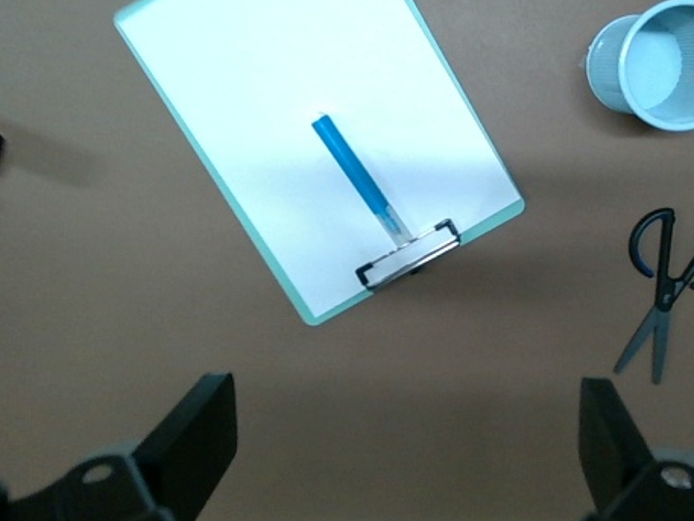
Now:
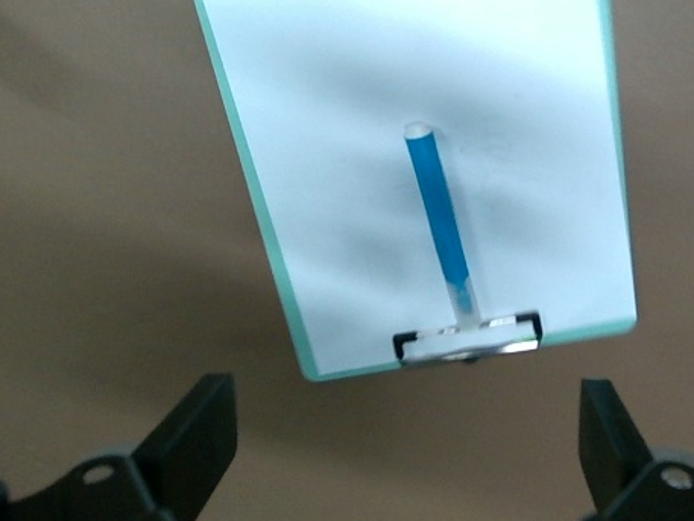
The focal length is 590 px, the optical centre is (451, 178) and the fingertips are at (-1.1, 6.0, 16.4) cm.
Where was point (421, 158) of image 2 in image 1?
[325, 134]
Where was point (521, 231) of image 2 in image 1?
[413, 165]
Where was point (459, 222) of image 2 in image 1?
[369, 171]
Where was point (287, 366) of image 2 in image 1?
[292, 319]
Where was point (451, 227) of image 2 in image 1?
[364, 174]
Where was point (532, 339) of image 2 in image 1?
[453, 239]
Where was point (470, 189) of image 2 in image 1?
[367, 146]
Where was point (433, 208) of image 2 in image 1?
[347, 166]
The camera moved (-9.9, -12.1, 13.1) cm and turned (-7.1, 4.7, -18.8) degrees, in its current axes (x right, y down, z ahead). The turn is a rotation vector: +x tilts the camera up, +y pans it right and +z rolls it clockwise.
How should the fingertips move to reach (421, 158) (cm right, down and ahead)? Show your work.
Same point in image 1: (325, 134)
Lens distortion: small
Without the rotation = (325, 134) rotated by (7.1, -4.7, 18.8) degrees = (305, 11)
Shift in y = 11 - 158 = -147 px
Pixels from centre = 11 - 178 = -167 px
Depth = (focal length × move down - pixels from centre × move ahead) / shift = (590 × (-12.1) - (-167) × 13.1) / (-147) = (-7139 - (-2187.7)) / (-147) = -4951.3 / (-147) = 33.7 cm
Right of the camera = (x - centre x) × depth / focal length = (421 - 451) × 33.7 / 590 = -1.7 cm
Down from the camera = (y - centre y) × depth / focal length = (158 - 178) × 33.7 / 590 = -1.1 cm
Offset = (right, down, depth) - fingertips = (-1.7, -1.1, 33.7) - (-1.1, 6.0, 16.4) = (-0.6, -7.1, 17.3) cm
If I closed now, would that point be between the fingertips? no
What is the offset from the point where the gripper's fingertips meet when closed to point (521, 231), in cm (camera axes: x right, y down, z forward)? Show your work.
Same point in image 1: (413, 165)
Lens distortion: small
Without the rotation = (413, 165) rotated by (7.1, -4.7, 18.8) degrees = (383, 72)
Shift in y = 72 - 231 = -159 px
Pixels from centre = 72 - 178 = -106 px
Depth = (focal length × move down - pixels from centre × move ahead) / shift = (590 × (-12.1) - (-106) × 13.1) / (-159) = (-7139 - (-1388.6)) / (-159) = -5750.4 / (-159) = 36.2 cm
Right of the camera = (x - centre x) × depth / focal length = (521 - 451) × 36.2 / 590 = 4.3 cm
Down from the camera = (y - centre y) × depth / focal length = (231 - 178) × 36.2 / 590 = 3.3 cm
Offset = (right, down, depth) - fingertips = (4.3, 3.3, 36.2) - (-1.1, 6.0, 16.4) = (5.4, -2.7, 19.8) cm
If I closed now, would that point be between the fingertips? no
